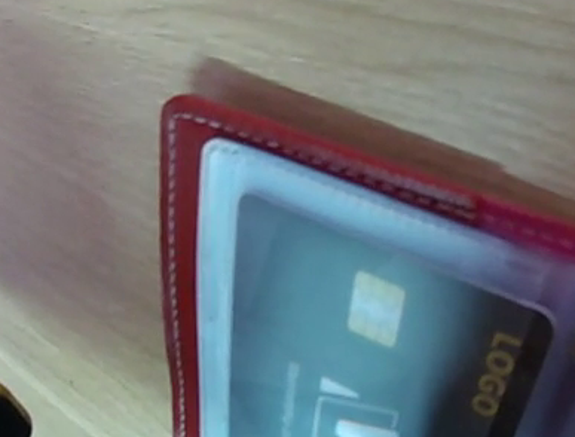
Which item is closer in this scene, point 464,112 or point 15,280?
point 464,112

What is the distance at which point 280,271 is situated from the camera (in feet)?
0.35

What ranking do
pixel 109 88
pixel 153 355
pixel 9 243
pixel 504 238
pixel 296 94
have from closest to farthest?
pixel 504 238 < pixel 296 94 < pixel 109 88 < pixel 153 355 < pixel 9 243

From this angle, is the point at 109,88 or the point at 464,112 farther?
the point at 109,88

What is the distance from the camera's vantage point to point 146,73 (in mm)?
122

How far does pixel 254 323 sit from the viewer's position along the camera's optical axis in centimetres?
11.4

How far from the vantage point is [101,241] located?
150 mm

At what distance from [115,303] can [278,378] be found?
5.9 centimetres

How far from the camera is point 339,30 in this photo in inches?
3.68

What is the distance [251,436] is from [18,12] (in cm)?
11.9

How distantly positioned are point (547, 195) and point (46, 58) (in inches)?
4.73

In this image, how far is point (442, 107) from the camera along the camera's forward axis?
0.09 meters

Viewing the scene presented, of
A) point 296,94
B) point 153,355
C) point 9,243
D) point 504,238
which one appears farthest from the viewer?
point 9,243

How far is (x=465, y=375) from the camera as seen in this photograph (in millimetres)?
90

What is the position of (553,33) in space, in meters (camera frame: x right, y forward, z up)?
(0.034, 0.074, 0.024)

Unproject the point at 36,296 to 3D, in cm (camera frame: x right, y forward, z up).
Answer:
(-8.0, 18.4, -2.5)

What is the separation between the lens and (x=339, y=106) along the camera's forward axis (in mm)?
98

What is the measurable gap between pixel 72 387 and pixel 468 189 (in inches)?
5.99

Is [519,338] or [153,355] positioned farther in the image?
[153,355]

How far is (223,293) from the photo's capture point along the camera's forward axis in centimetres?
11.6

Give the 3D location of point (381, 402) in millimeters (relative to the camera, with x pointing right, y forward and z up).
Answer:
(15, 101, -31)

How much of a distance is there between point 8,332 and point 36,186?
7.7 centimetres
